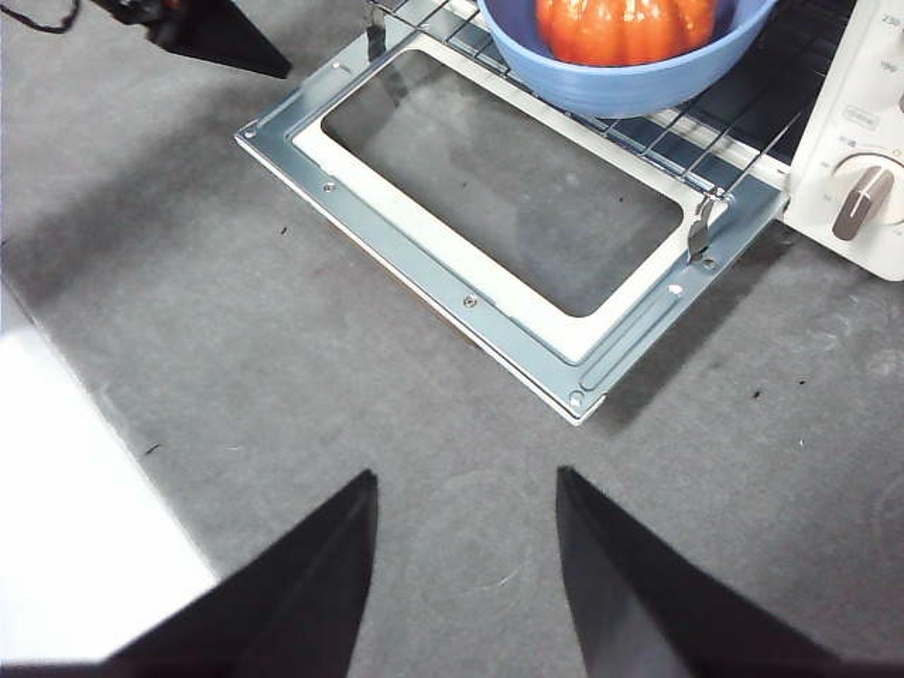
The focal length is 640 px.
Is the gap between the fingertips and the pumpkin at (622, 24) smaller than 6 inches? Yes or no? No.
